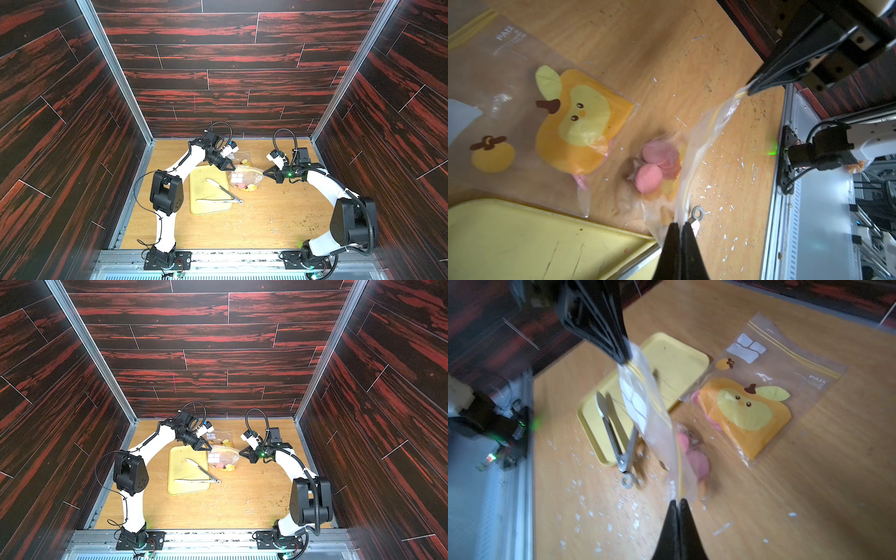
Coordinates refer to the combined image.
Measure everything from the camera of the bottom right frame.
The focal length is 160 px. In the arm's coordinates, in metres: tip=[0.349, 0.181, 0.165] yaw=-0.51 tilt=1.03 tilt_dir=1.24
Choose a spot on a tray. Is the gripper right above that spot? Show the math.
Tray: at (676, 360)
Where the gripper would land: (707, 514)
Offset right in the image ≈ -0.045 m
Offset up in the image ≈ 0.307 m
Image right, in the arm's axes = (cos(yaw), sin(yaw)) = (cos(-0.51), sin(-0.51)) = (0.873, -0.488)
Image up, in the arm's axes = (-sin(yaw), cos(yaw)) = (0.488, 0.873)
Move = offset right × image right + offset up × image up = -0.045 × (0.873, -0.488) + 0.307 × (0.488, 0.873) = (0.111, 0.290) m
Goal = tip + move = (0.349, 0.181) + (0.111, 0.290) = (0.460, 0.471) m
Length of the move = √(0.111² + 0.290²) = 0.311 m
Lined up (within 0.02 m)? 0.311 ≥ 0.02, so no
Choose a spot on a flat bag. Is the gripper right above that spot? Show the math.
Flat bag: at (763, 393)
Where the gripper would land: (707, 514)
Offset right in the image ≈ 0.109 m
Offset up in the image ≈ 0.156 m
Image right, in the arm's axes = (cos(yaw), sin(yaw)) = (cos(-0.51), sin(-0.51)) = (0.873, -0.488)
Image up, in the arm's axes = (-sin(yaw), cos(yaw)) = (0.488, 0.873)
Move = offset right × image right + offset up × image up = 0.109 × (0.873, -0.488) + 0.156 × (0.488, 0.873) = (0.171, 0.083) m
Goal = tip + move = (0.349, 0.181) + (0.171, 0.083) = (0.520, 0.264) m
Length of the move = √(0.171² + 0.083²) = 0.190 m
Lined up (within 0.02 m)? 0.190 ≥ 0.02, so no
